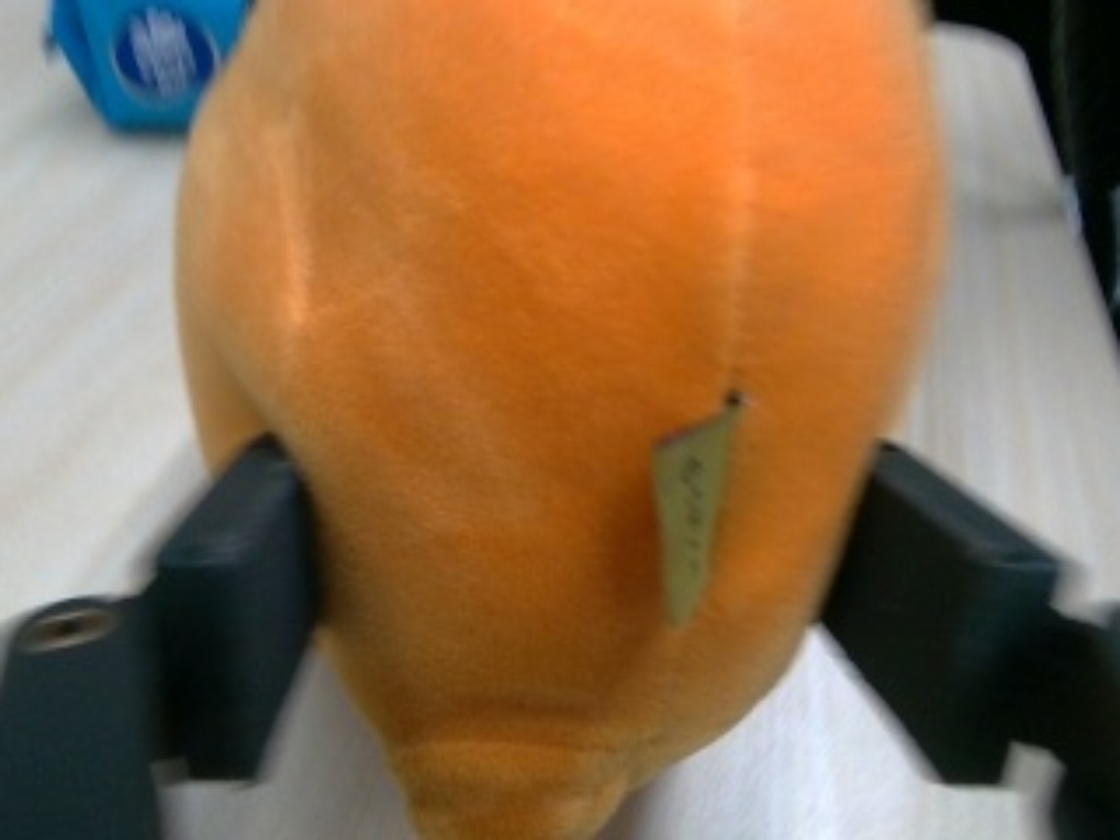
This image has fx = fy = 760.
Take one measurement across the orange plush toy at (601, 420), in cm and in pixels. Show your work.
Physical size ≈ 8.3 cm
Edges: (197, 420), (894, 420)
Size in pixels = 894 - 197 = 697 px
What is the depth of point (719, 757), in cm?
14.0
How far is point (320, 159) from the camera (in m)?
0.072
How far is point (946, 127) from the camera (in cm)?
30.3
